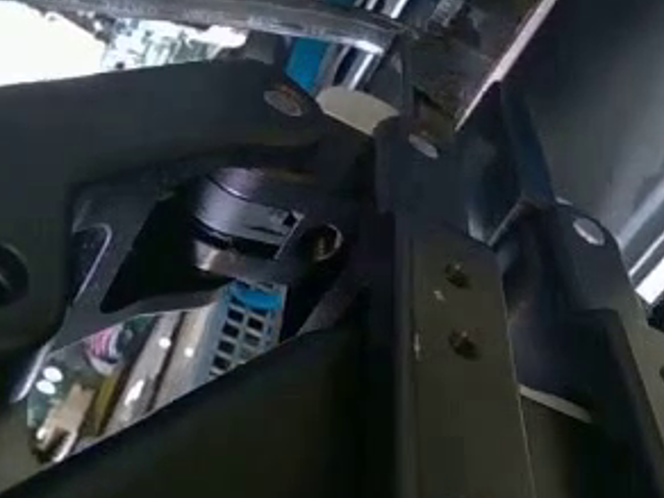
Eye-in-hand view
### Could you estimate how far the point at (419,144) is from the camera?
about 12.1 centimetres

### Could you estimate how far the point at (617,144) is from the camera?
about 21.2 centimetres

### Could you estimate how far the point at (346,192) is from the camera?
about 11.2 centimetres

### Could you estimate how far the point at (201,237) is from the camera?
about 11.2 centimetres

